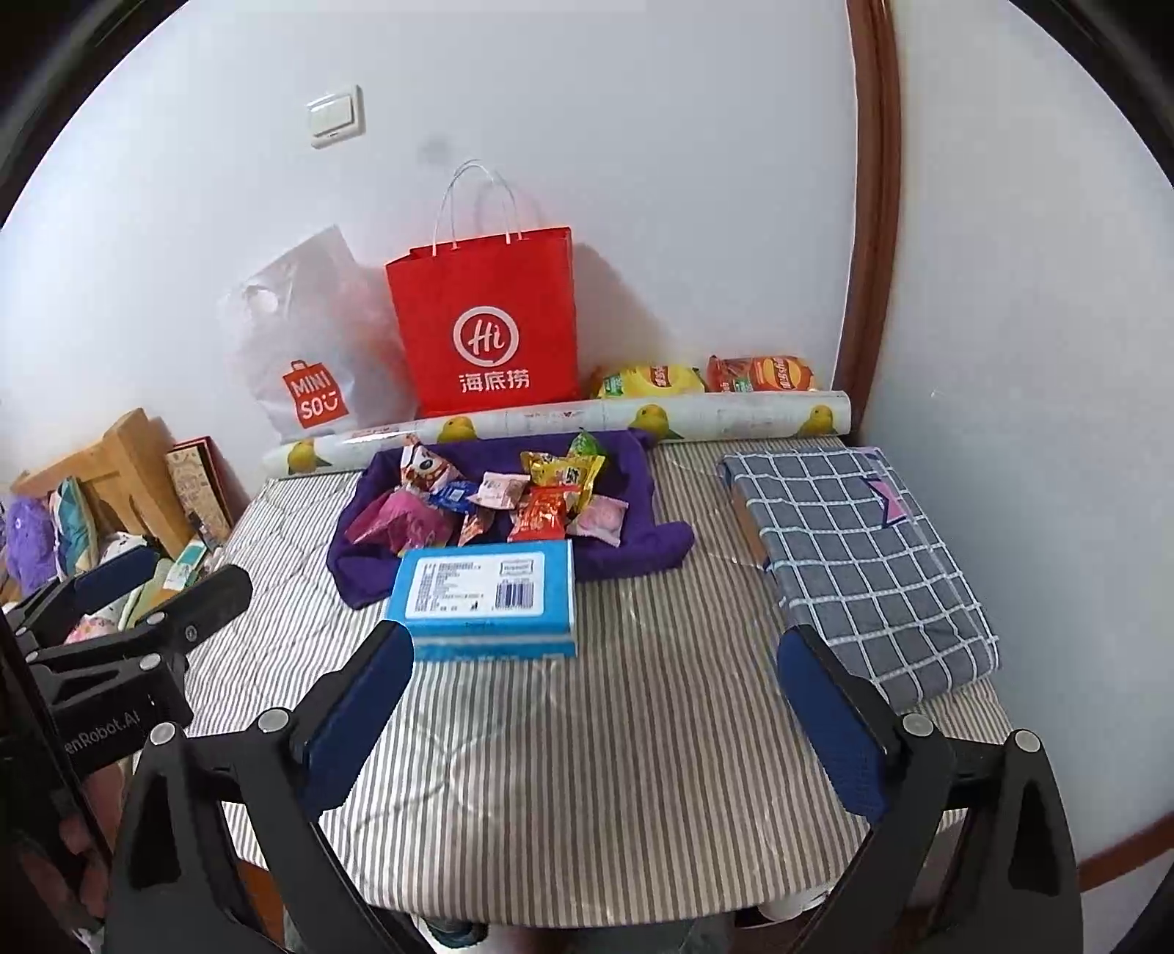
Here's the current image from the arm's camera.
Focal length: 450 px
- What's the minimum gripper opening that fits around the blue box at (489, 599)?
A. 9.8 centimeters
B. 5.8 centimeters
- A
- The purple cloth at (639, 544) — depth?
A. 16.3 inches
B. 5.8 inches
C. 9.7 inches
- A
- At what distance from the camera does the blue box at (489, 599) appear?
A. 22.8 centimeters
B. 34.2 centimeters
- B
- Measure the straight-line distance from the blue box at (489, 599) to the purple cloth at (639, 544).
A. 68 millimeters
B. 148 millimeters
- B
